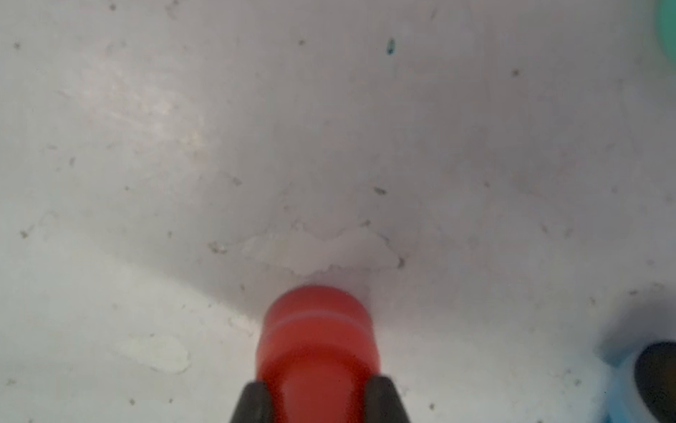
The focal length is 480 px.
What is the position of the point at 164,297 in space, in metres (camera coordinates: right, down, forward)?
(-0.040, 0.017, 0.111)

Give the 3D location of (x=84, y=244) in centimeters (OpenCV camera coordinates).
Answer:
(-5.5, 0.6, 10.3)

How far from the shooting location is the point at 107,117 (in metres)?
0.089

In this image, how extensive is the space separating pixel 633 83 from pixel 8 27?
11.4cm

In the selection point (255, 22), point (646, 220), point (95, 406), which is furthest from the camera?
point (95, 406)

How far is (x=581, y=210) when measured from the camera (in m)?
0.102

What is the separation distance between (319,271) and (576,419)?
0.076 metres

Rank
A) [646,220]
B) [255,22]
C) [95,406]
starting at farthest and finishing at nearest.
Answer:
[95,406] > [646,220] > [255,22]

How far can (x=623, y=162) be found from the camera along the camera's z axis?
0.317 feet

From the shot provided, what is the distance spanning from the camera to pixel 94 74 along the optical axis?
85mm

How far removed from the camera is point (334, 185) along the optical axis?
0.320 ft

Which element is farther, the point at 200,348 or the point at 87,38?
the point at 200,348

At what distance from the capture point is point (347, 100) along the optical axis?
8.9 cm

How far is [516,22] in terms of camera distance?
82 mm

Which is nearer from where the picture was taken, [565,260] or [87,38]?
[87,38]

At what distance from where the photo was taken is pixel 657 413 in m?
0.108

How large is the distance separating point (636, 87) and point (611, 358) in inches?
2.46

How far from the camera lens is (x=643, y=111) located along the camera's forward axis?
0.300ft

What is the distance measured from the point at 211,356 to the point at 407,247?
0.053m

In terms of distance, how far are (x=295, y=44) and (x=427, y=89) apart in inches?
1.00

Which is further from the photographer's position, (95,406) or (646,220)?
(95,406)

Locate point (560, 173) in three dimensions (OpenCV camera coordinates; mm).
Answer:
(44, -8, 98)

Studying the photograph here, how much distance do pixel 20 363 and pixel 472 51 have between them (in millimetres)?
124
